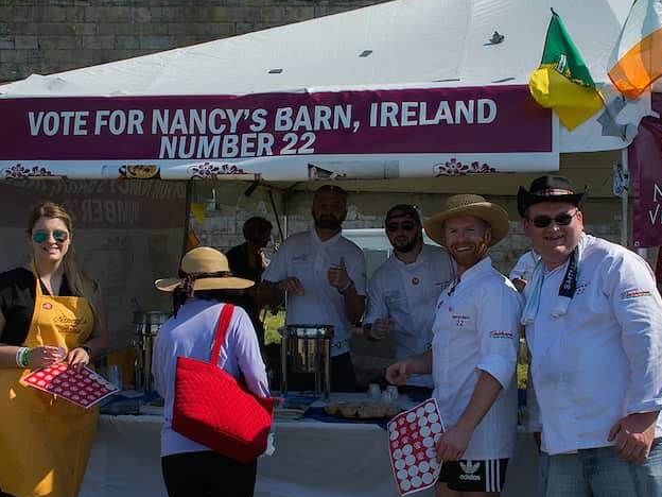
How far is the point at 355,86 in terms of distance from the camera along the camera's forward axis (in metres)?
3.83

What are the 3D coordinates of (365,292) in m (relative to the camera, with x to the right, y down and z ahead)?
(0.20, 0.26, 4.83)

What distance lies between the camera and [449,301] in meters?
2.95

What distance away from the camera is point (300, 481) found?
12.8 feet

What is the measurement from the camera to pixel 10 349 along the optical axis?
123 inches

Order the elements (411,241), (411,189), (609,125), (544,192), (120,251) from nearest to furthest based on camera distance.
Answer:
1. (544,192)
2. (609,125)
3. (411,241)
4. (120,251)
5. (411,189)

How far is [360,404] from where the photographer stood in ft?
12.4

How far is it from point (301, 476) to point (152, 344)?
3.23 ft

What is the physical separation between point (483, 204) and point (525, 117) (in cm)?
81

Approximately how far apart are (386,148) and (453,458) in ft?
5.00

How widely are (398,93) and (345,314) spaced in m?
1.53

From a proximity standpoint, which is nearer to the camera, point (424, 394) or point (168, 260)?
point (424, 394)

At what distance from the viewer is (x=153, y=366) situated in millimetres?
3103

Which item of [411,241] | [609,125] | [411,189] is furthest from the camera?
[411,189]

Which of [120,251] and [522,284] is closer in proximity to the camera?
[522,284]

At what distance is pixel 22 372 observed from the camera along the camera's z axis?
10.5 feet

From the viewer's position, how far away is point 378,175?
145 inches

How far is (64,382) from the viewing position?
322 centimetres

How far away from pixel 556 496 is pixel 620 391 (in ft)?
1.29

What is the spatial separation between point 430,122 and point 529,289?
45.7 inches

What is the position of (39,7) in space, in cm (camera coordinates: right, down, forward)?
(-648, -535, 1799)

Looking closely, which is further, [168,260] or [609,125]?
[168,260]

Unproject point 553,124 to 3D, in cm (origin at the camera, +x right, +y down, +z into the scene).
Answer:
(95, -53, 350)
